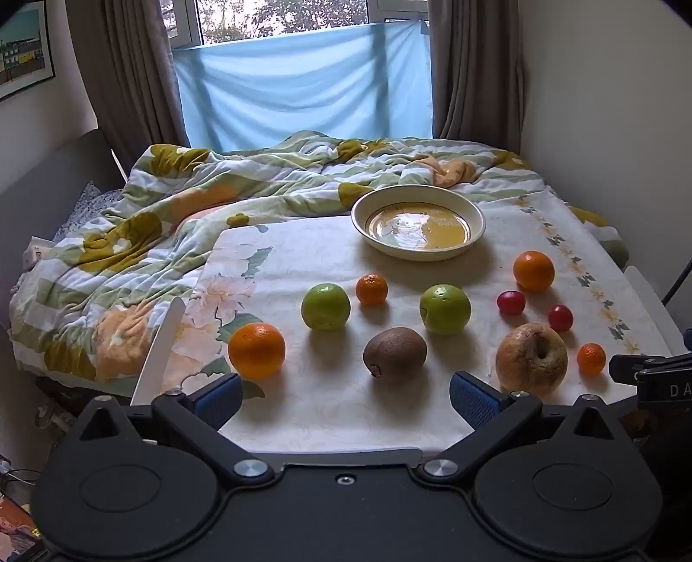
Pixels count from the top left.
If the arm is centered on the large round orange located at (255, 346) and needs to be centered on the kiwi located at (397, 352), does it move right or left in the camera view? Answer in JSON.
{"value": "right"}
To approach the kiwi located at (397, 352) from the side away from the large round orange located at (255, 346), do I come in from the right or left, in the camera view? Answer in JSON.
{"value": "right"}
